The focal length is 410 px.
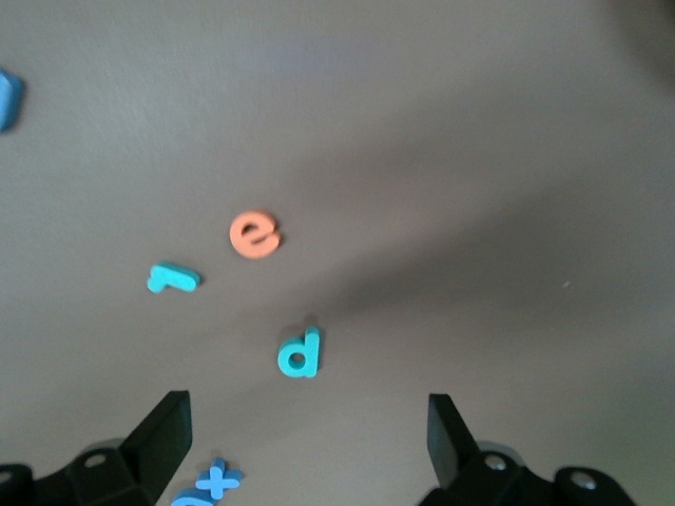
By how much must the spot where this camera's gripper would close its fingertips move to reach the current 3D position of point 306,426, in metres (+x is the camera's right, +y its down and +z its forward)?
(-0.012, 0.056, 0.111)

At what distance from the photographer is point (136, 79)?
0.20 m

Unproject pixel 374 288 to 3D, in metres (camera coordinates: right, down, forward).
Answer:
(0.021, 0.020, 0.244)

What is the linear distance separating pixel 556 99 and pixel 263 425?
0.866 ft

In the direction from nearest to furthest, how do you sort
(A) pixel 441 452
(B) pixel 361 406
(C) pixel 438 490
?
(C) pixel 438 490
(A) pixel 441 452
(B) pixel 361 406

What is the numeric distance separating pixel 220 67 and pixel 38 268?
0.15m

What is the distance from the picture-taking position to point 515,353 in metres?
0.26

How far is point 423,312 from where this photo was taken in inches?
9.85

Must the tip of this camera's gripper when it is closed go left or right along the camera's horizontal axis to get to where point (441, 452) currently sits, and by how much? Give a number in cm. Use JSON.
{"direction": "right", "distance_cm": 4.3}

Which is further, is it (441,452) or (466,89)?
(466,89)

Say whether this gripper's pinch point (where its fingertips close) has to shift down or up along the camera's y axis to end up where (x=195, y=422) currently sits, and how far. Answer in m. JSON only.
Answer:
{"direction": "down", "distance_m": 0.052}

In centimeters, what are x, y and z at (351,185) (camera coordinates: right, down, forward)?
(0.6, -3.8, 22.3)

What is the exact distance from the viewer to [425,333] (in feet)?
0.84

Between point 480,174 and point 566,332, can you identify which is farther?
point 566,332

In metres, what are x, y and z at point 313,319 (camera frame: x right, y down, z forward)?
(-0.016, 0.040, 0.250)

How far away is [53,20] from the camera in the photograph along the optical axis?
19.3 centimetres

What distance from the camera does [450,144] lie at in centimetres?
21.8

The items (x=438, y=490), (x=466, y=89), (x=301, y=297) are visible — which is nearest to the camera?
(x=438, y=490)

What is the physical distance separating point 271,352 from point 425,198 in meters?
0.13

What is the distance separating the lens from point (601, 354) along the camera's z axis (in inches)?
10.42

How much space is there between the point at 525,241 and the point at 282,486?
0.24 m

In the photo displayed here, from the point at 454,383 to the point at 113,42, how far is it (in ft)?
0.90

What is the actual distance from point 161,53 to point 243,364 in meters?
0.18

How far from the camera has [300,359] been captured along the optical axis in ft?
0.84

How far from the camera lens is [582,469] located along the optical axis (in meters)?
0.10

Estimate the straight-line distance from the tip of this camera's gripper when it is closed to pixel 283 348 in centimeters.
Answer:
8.8
